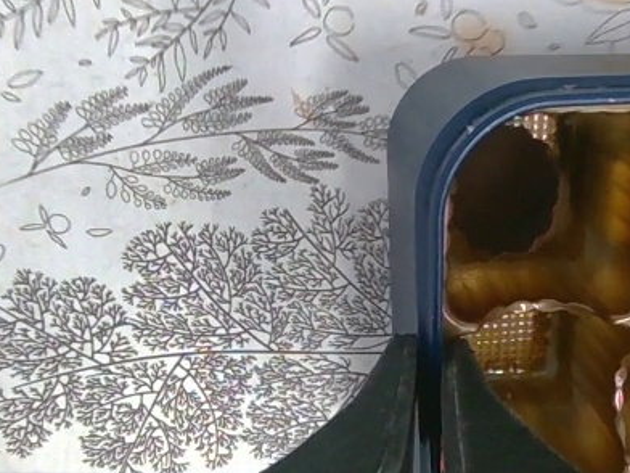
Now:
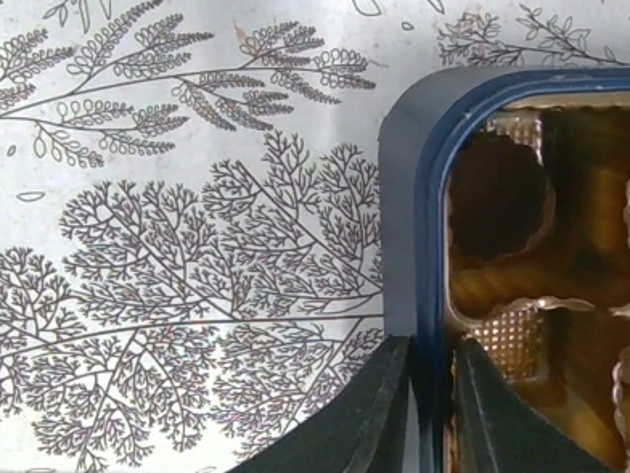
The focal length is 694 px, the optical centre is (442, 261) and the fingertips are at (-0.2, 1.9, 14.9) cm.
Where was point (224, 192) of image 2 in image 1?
[271, 236]
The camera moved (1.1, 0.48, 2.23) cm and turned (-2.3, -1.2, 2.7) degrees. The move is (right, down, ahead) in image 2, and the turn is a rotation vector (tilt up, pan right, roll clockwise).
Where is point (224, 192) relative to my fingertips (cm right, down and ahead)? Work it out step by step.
Same point in image 1: (271, 236)
Lens distortion: small
With the camera's turn undone = (271, 236) rotated by (2.3, 1.2, -2.7) degrees = (284, 216)
Disparity in x = 284 − 224 = 60 px
Pixels from centre = 284 − 442 = -158 px
Depth = (focal length × move right − pixels from centre × move ahead) ÷ disparity = (694 × 1.1 − (-158) × 2.23) ÷ 60 = (763.4 − (-352.34)) ÷ 60 = 1115.74 ÷ 60 = 18.6 cm
Right of the camera = (x − centre x) × depth ÷ focal length = (224 − 442) × 18.6 ÷ 694 = -5.8 cm
Down from the camera = (y − centre y) × depth ÷ focal length = (192 − 261) × 18.6 ÷ 694 = -1.8 cm
From the fingertips = (right, down, depth) − fingertips = (-5.8, -1.8, 18.6) − (-0.2, 1.9, 14.9) = (-5.6, -3.7, 3.7) cm
Between the fingers? no
